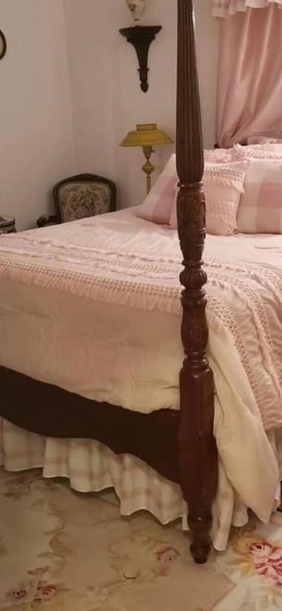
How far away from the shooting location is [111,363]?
2415 millimetres

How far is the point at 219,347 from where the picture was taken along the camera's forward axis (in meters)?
2.23

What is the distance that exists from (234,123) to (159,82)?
0.73m

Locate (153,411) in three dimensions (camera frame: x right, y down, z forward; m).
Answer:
(0.04, 0.33, 2.33)

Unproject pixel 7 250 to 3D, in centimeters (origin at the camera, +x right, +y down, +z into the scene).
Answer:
(-55, -22, 305)

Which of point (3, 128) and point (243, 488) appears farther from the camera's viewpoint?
point (3, 128)

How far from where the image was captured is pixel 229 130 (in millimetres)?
4238

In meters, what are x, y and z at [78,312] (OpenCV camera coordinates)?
(-0.21, 0.02, 2.54)

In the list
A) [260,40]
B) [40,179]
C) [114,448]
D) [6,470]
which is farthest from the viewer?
[40,179]

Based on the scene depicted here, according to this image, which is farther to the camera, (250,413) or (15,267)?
(15,267)

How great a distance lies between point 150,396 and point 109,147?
3.08 metres

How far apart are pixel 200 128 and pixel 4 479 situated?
160 cm

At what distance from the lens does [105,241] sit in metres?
3.21

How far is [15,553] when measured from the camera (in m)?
2.44

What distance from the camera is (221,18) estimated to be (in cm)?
422

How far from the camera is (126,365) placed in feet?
7.81

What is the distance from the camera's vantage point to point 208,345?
2.23 meters

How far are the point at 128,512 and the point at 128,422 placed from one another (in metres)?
0.36

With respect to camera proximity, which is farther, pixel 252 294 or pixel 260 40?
pixel 260 40

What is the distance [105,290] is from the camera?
2.50 m

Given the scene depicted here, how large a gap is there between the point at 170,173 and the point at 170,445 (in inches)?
74.6

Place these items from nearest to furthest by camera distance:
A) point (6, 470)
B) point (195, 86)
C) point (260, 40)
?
1. point (195, 86)
2. point (6, 470)
3. point (260, 40)

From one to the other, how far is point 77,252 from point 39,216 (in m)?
2.24
